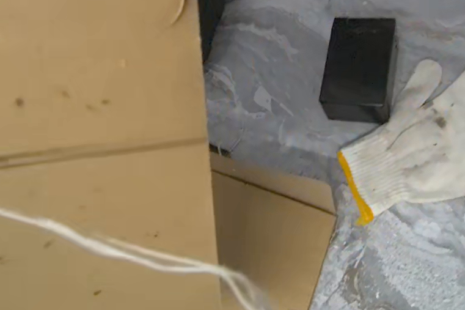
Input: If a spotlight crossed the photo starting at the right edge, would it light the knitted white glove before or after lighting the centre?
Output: before
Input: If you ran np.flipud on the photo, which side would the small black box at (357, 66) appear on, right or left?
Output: right
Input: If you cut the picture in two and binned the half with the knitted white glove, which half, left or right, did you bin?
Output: right
